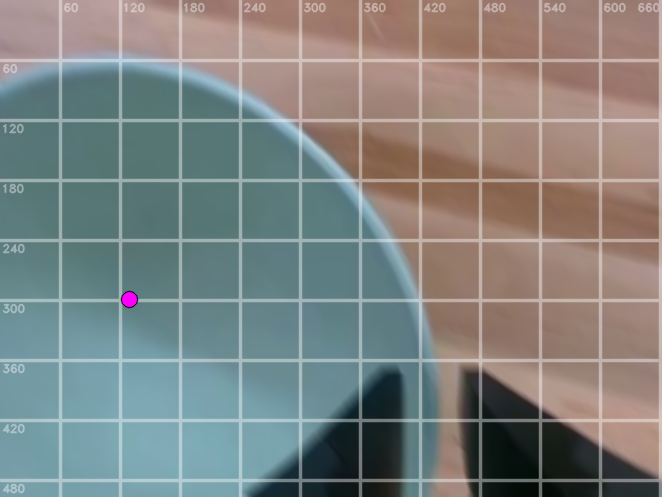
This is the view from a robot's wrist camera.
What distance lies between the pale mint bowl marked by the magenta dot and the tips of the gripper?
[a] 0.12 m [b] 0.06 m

a

